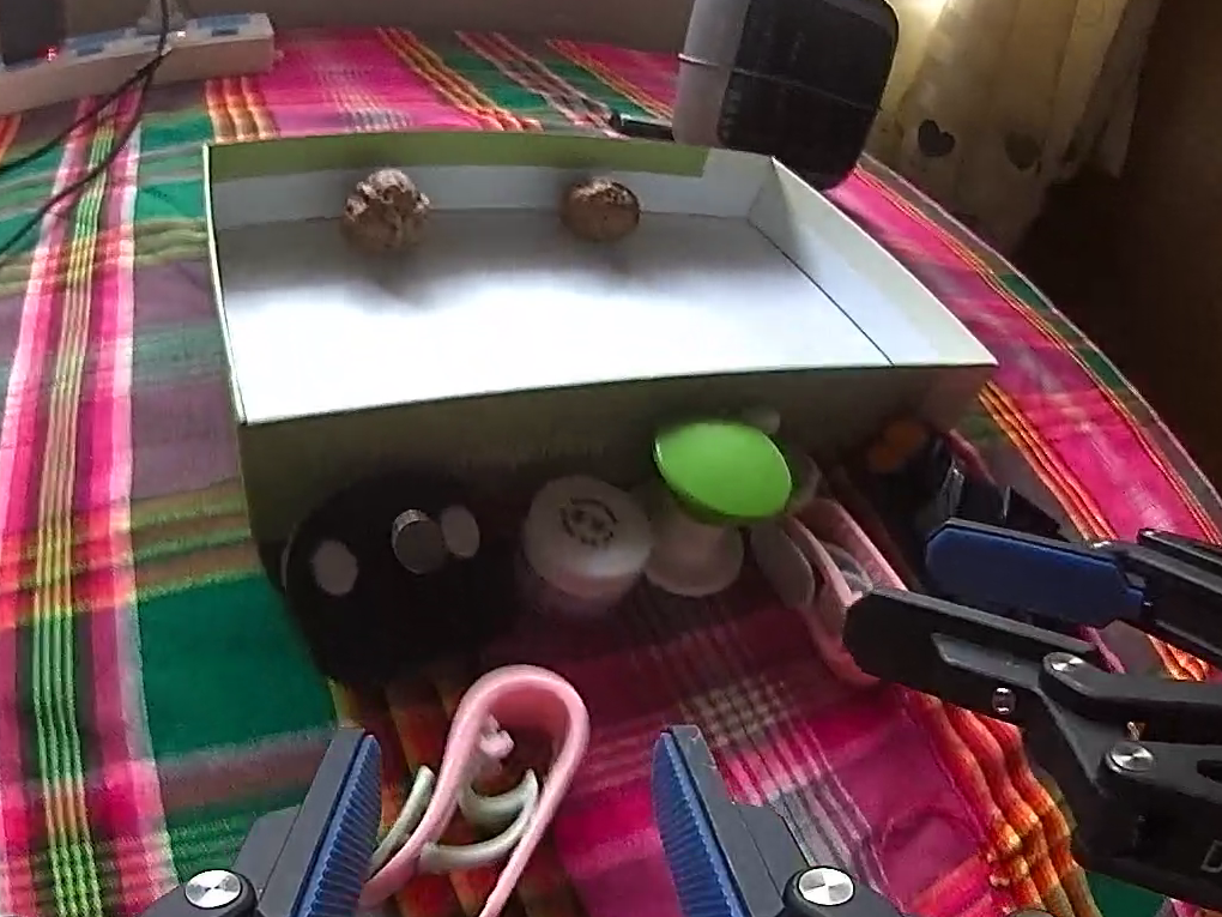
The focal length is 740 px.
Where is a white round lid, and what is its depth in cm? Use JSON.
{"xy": [586, 535], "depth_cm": 15.0}
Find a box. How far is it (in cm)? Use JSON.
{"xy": [513, 350], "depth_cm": 21.0}
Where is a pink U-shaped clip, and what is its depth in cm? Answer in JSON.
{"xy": [513, 697], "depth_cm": 12.6}
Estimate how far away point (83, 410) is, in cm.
16.8
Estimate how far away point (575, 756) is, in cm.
12.3
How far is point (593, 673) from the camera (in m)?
0.152
